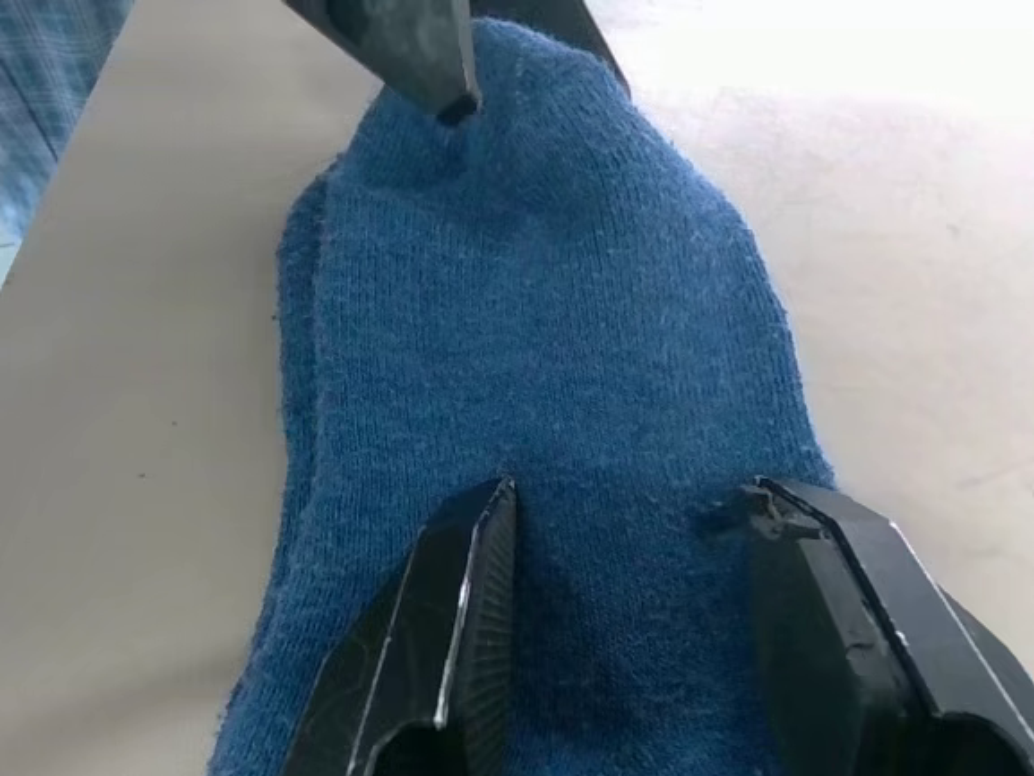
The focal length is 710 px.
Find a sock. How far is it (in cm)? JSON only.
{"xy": [524, 296], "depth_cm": 11.4}
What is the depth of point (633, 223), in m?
0.113
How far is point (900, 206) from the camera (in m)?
0.160
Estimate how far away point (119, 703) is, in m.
0.090
